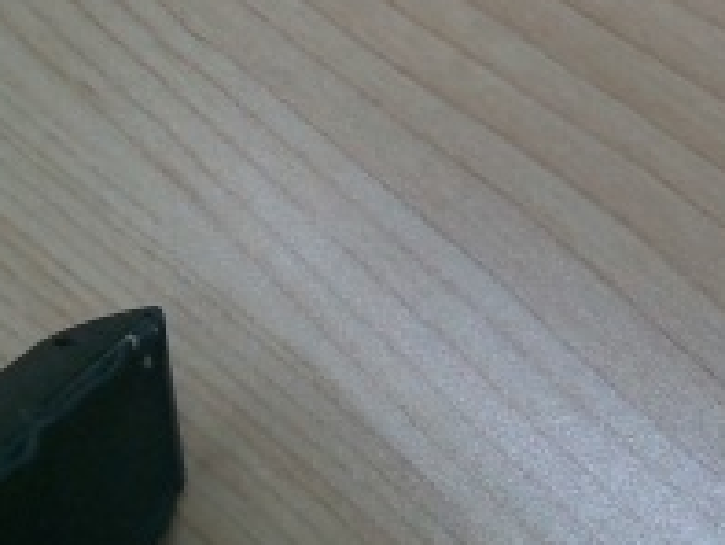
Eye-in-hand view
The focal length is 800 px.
Ranking pixel x=388, y=465 and pixel x=31, y=104 by depth, the farther comes out as pixel x=31, y=104.
The distance from the camera to pixel x=274, y=174 exceeds that to pixel x=590, y=517 by 3 centimeters.
The distance between the lens and pixel x=583, y=451 is 10 centimeters.
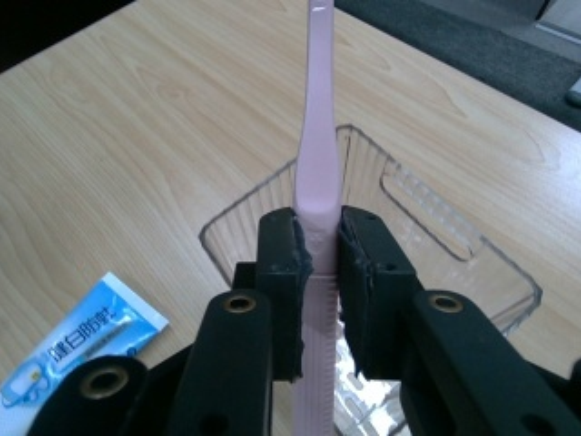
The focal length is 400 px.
Ranking pixel x=529, y=215 and pixel x=215, y=329 by depth, the farther comes out as pixel x=529, y=215.
The distance from the camera to pixel x=358, y=115 exceeds that to pixel x=240, y=202 by 17 centimeters.
The distance between the lens and pixel x=282, y=164 is 32 centimeters.
